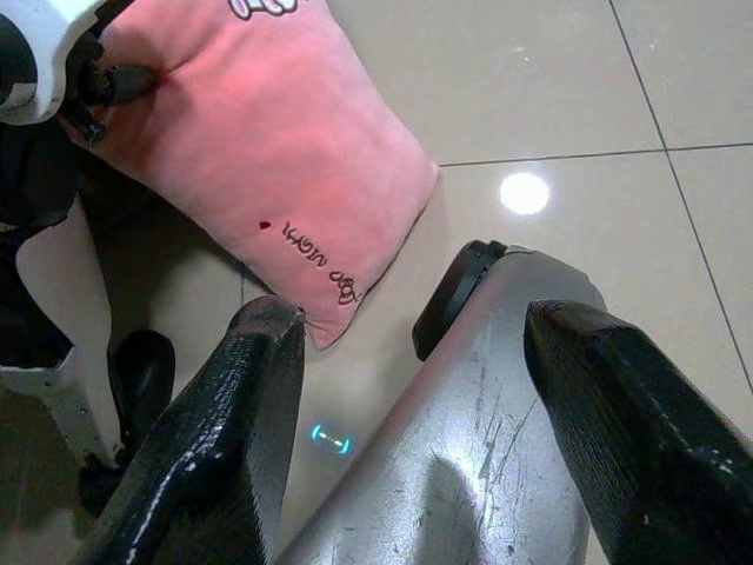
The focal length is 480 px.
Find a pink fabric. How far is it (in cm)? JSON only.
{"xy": [267, 135], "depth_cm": 40.0}
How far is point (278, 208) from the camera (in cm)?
43.8
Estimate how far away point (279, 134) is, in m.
0.404
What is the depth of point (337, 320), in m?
0.544
